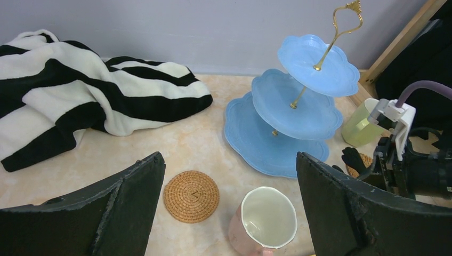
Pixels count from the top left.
Does the cork coaster at pixel (190, 192) appear on the left or right relative to the tool tip?

Left

Is the cup at pixel (263, 226) still farther away than 10 centimetres along the line the tool tip is pointing? Write 1 for yes and 0 for no.

0

gripper pushed 19 centimetres where it points... still short of the cork coaster at pixel (190, 192)? Write 1 for yes and 0 for no.

0

